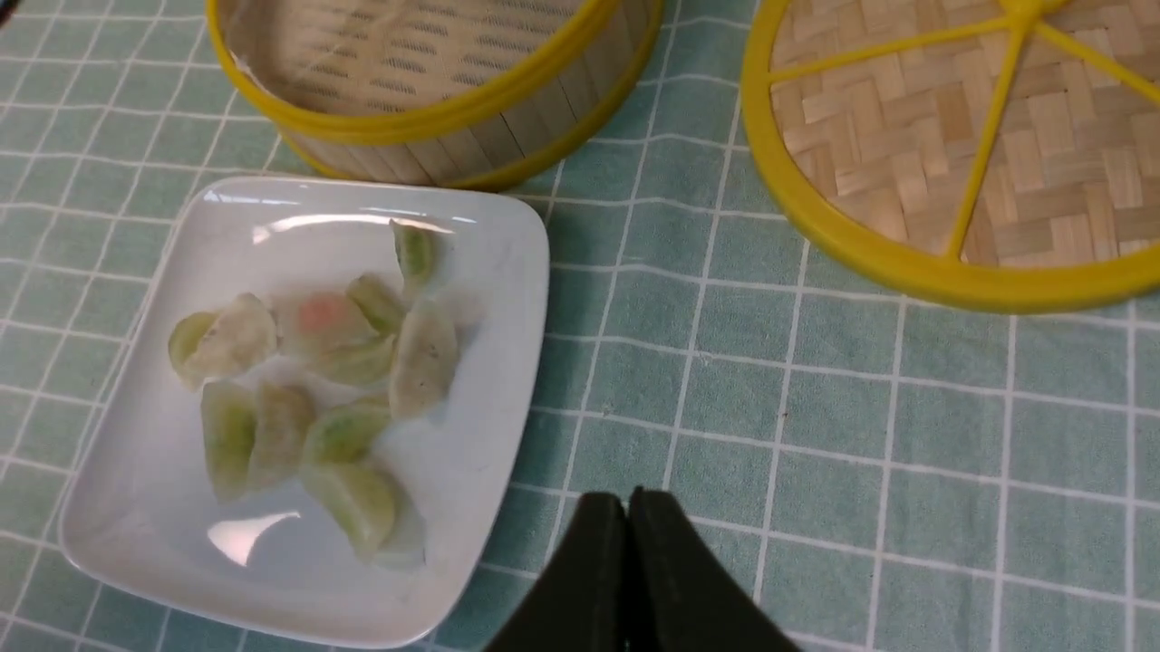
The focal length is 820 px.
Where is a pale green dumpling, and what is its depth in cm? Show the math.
Pixel: (227, 399)
Edges: (225, 381), (236, 498)
Apparent size = √((236 − 225)² + (498 − 381)²) = 118 px
Actual size ≈ 6.5 cm
Depth = focal length × actual size ÷ apparent size = 820 × 6.5 ÷ 118 = 45.2 cm
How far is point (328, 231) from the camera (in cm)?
48.2
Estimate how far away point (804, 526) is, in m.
0.365
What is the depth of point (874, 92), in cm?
40.6
